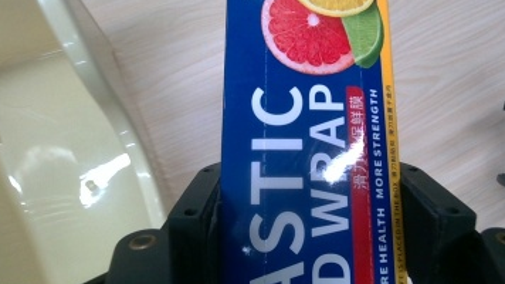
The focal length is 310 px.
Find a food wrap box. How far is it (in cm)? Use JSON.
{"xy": [314, 274], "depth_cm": 8.3}
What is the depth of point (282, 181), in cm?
8.7
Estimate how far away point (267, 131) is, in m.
0.090
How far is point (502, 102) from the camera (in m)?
0.420
